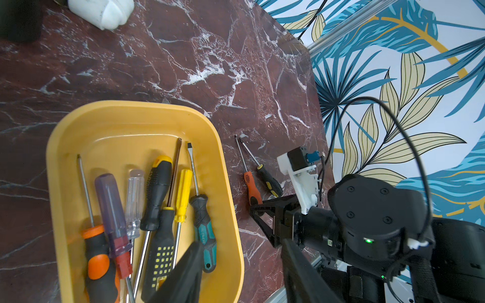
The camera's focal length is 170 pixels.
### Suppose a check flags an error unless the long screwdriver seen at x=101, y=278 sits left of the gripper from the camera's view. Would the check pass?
Yes

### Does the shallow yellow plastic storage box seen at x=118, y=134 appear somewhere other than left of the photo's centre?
No

